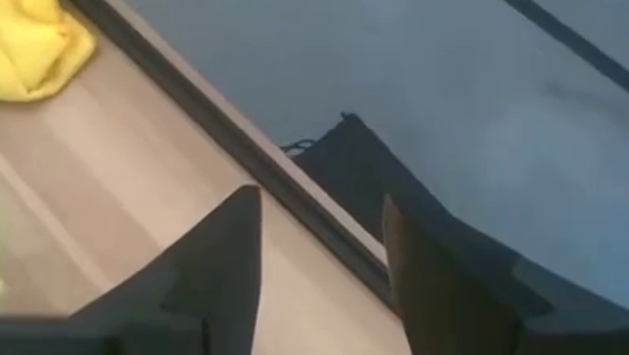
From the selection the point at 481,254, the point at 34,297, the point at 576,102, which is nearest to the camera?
the point at 481,254

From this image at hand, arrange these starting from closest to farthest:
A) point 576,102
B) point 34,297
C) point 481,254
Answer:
1. point 481,254
2. point 34,297
3. point 576,102

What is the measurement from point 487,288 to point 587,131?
1777mm

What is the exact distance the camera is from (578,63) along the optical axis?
5.700 feet

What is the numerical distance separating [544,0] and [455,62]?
433 millimetres

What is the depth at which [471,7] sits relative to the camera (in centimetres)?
175.7

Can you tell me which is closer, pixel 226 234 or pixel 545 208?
pixel 226 234

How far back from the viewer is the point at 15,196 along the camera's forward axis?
1.441 ft

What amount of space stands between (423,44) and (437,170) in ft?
1.400

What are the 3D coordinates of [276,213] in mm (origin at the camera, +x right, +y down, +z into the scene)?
(-35, 32, 475)

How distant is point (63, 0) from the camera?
1.635 feet

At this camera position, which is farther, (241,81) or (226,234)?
(241,81)

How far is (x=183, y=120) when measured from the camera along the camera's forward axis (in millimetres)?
488

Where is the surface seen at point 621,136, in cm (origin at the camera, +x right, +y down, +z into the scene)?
(92.7, -12.8, 166.0)

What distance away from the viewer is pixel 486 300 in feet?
0.230

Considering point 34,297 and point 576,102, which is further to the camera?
point 576,102

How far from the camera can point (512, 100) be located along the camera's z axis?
1648 millimetres

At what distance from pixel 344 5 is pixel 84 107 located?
1340 mm

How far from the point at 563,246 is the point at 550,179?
19.2 centimetres

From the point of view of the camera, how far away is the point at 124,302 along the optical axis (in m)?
0.063

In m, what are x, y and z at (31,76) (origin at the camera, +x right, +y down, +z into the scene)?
(-0.257, -0.091, 0.454)

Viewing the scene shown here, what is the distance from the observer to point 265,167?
0.474m

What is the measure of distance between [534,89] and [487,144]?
0.878 feet
